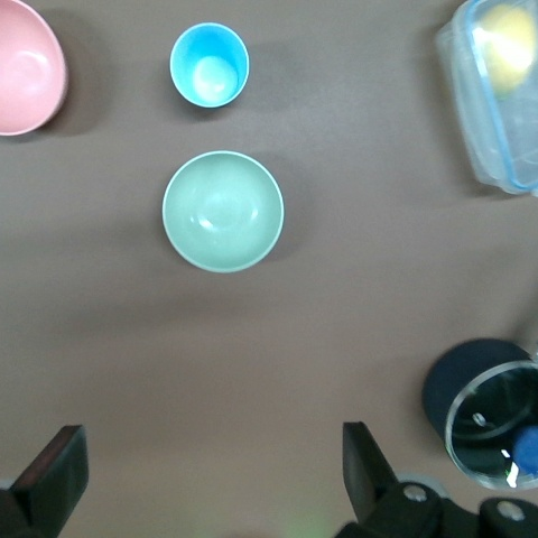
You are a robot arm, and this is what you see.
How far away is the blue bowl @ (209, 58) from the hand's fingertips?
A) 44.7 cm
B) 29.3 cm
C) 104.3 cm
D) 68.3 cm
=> A)
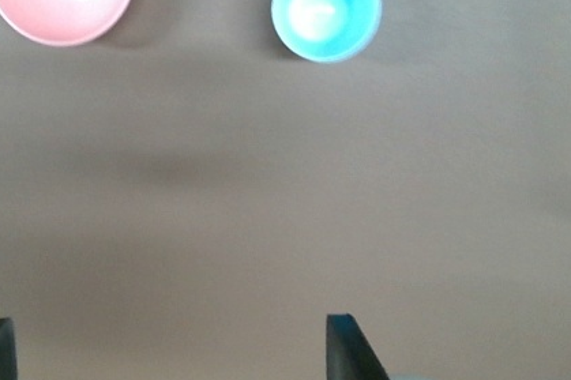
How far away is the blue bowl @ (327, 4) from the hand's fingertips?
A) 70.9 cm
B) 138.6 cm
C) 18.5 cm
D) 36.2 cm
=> D)
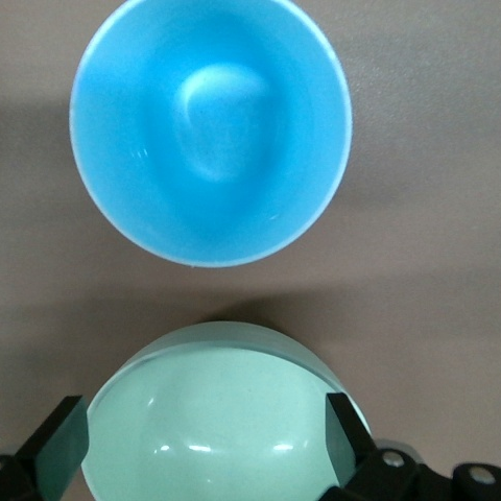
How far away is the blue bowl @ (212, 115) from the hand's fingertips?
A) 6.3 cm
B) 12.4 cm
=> B)
